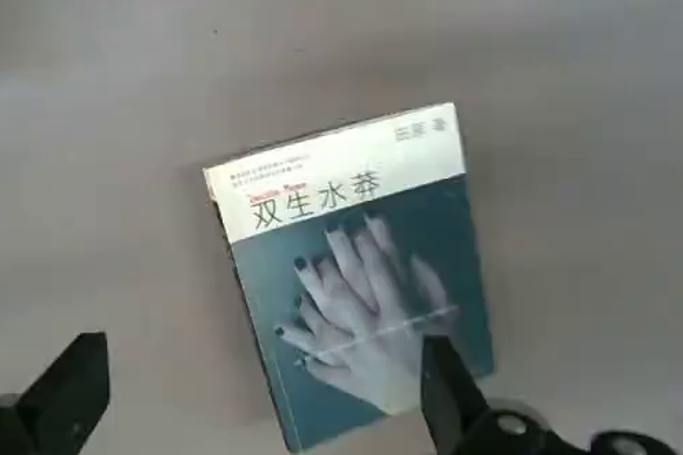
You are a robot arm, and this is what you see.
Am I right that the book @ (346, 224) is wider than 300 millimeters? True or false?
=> False
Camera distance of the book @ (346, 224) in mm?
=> 351 millimeters
